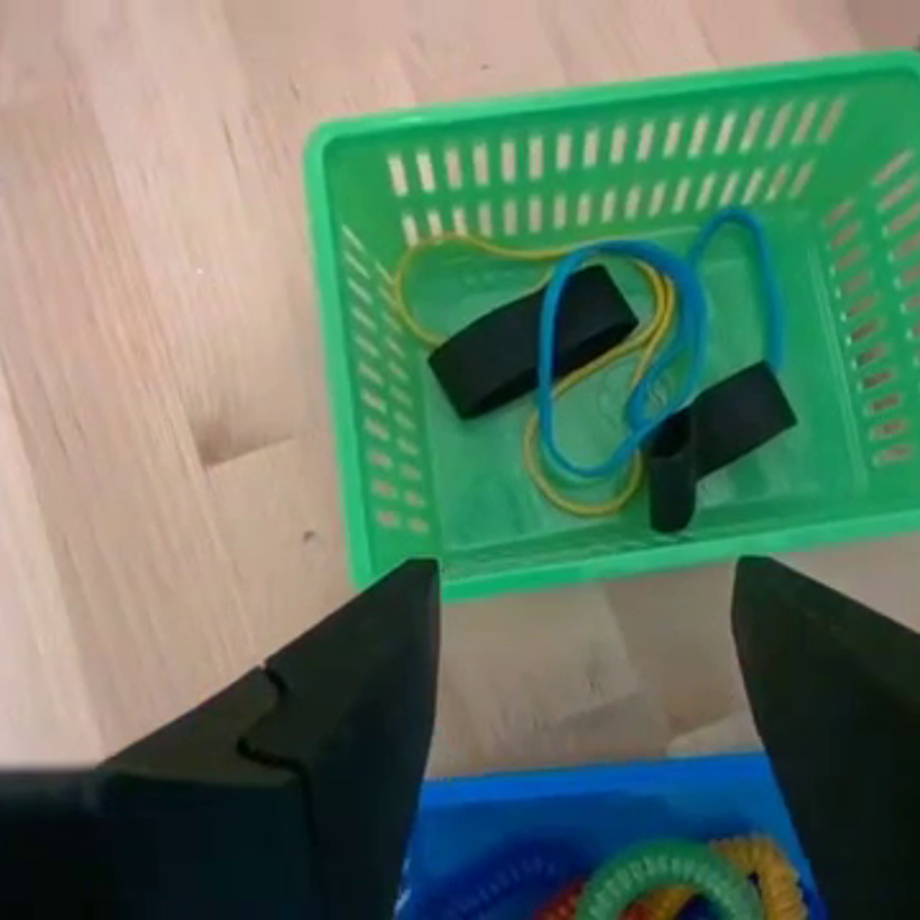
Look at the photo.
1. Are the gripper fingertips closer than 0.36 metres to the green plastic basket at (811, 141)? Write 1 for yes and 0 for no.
1
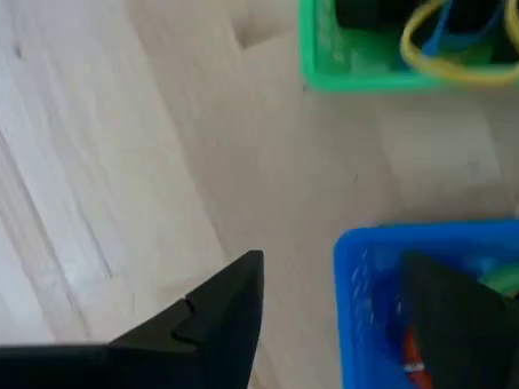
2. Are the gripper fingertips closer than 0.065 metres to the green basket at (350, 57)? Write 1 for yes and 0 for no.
0
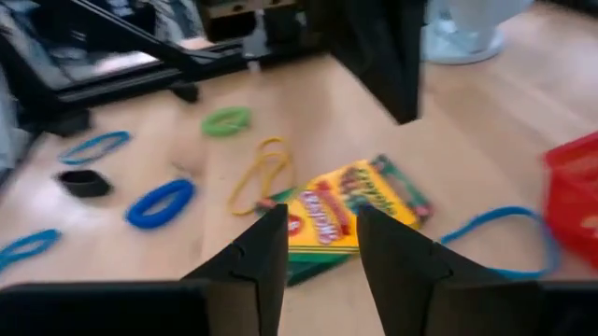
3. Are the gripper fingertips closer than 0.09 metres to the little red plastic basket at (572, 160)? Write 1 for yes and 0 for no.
0
